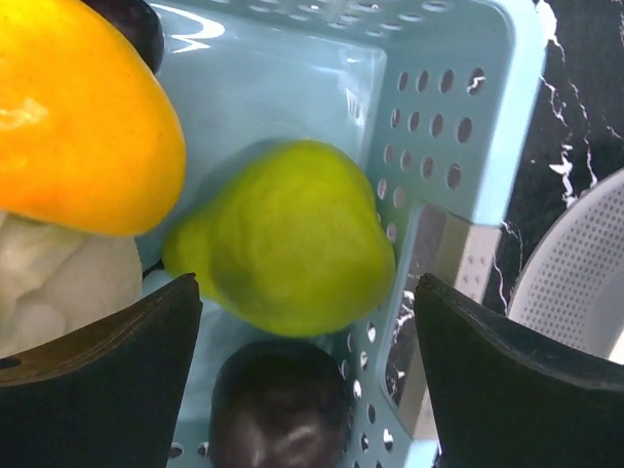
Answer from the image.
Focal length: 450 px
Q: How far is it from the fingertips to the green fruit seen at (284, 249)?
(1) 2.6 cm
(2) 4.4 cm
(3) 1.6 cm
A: 3
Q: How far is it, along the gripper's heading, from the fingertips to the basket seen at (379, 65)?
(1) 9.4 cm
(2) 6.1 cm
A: 1
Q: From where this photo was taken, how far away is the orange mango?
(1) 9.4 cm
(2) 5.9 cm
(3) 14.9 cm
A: 1
